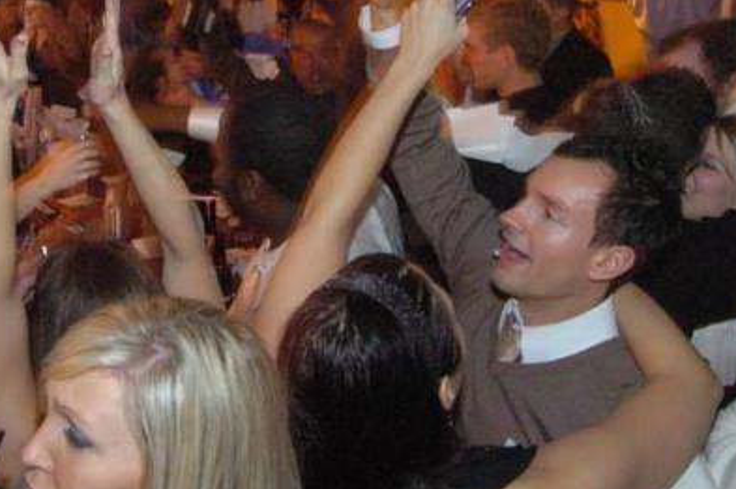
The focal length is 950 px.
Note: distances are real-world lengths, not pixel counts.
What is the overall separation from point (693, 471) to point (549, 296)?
41cm

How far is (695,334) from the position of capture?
223 centimetres

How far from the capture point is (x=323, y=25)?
157 inches

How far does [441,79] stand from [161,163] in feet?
8.77

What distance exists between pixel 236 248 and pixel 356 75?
695mm

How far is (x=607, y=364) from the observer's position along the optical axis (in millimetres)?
1715

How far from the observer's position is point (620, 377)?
170 cm

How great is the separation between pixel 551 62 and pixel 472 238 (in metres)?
1.89

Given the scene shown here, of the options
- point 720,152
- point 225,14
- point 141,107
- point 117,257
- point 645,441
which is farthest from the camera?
point 225,14

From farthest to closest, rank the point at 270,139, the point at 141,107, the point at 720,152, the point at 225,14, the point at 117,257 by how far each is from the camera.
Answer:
the point at 225,14 → the point at 141,107 → the point at 720,152 → the point at 270,139 → the point at 117,257

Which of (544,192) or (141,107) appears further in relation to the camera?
(141,107)

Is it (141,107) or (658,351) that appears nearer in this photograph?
(658,351)

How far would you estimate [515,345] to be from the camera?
5.98ft

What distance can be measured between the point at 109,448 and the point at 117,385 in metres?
0.08

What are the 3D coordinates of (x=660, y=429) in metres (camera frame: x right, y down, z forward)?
(0.41, 0.26, 1.45)

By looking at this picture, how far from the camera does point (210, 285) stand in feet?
6.30

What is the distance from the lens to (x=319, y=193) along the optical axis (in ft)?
5.29

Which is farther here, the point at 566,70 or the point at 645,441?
the point at 566,70

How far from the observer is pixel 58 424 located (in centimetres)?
118

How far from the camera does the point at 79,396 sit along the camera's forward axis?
45.9 inches

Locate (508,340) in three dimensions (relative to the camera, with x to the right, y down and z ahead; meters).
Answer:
(0.25, 0.17, 1.85)

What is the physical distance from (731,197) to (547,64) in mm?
1407

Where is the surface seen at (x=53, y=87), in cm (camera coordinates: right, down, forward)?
(-150, -75, 431)
